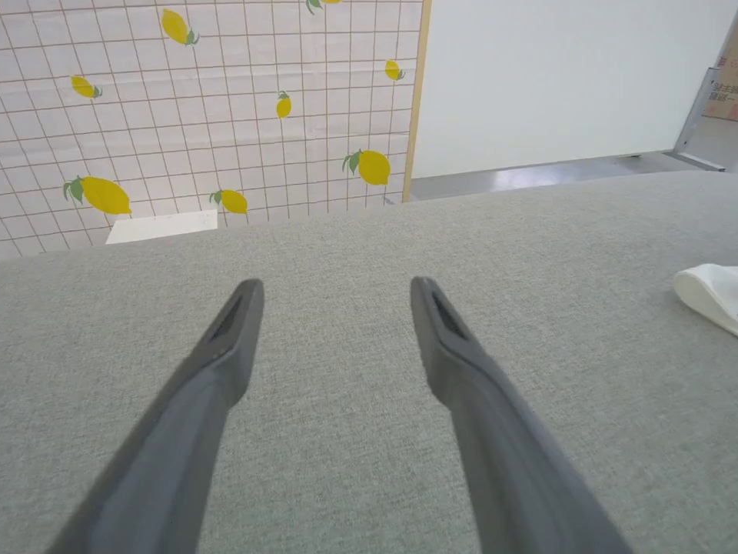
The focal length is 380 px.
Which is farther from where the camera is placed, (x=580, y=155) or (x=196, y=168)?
(x=580, y=155)

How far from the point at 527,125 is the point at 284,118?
2.673 ft

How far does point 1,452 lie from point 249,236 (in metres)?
0.224

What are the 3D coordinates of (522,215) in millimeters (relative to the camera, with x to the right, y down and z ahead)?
(149, -60, 382)

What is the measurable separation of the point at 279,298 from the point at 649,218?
1.192 ft

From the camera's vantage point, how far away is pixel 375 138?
2.813 ft

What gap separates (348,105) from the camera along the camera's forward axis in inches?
31.10

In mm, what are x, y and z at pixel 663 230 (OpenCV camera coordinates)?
(269, -43, 366)

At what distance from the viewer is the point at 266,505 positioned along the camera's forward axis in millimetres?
153

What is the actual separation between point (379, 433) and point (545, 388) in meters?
0.094

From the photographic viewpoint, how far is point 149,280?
10.57 inches

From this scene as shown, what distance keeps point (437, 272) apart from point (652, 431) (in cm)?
14.9

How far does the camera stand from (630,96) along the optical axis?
127.2cm

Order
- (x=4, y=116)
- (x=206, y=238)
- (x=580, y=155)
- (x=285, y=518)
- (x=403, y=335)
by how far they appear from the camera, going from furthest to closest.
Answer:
(x=580, y=155), (x=4, y=116), (x=206, y=238), (x=403, y=335), (x=285, y=518)

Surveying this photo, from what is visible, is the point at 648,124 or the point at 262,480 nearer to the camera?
the point at 262,480

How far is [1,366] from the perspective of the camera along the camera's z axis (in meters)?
0.195

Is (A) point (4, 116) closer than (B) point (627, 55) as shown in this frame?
Yes

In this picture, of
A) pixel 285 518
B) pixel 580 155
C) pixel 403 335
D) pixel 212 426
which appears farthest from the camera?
pixel 580 155

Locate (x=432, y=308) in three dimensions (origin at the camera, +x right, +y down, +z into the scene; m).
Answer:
(0.016, 0.008, 0.097)

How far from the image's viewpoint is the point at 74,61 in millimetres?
570

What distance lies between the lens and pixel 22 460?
15.6cm

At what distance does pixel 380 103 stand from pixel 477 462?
2.789 ft

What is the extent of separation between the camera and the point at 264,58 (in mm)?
679
